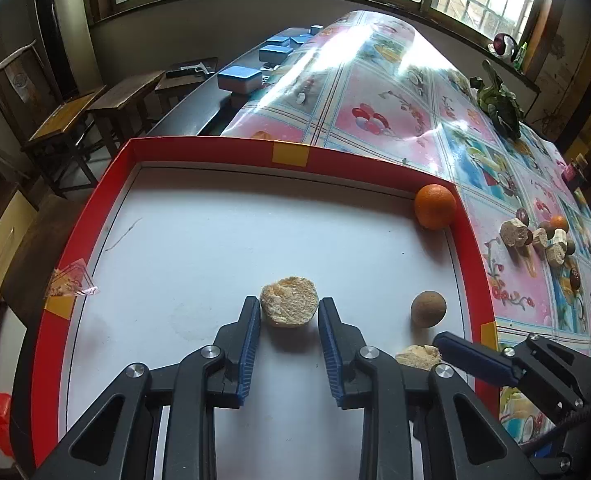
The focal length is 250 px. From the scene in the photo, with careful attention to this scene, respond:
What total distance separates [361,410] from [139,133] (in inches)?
63.26

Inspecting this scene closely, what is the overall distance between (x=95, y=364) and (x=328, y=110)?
0.279 metres

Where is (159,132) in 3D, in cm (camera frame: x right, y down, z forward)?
(-13.6, -11.0, 21.2)

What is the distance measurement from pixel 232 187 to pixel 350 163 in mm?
85

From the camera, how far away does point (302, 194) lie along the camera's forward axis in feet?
0.581

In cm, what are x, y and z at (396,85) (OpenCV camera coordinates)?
(13.6, -20.6, 27.1)

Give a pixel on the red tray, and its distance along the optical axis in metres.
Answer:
(224, 155), 0.171 metres

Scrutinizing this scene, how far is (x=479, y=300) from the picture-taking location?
13.4 centimetres

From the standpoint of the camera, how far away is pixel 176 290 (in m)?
0.129

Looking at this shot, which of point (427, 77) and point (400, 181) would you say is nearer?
point (400, 181)

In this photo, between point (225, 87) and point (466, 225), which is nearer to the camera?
point (466, 225)

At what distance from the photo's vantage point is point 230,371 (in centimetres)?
7.2

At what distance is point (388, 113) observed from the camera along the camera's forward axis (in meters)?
0.252

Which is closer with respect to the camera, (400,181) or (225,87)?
(400,181)

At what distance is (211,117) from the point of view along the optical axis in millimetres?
224

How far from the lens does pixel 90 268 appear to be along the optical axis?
0.396 feet

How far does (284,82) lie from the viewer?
0.228 metres

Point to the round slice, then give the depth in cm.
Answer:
(288, 301), 11.7 cm

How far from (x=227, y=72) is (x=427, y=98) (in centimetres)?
28.3
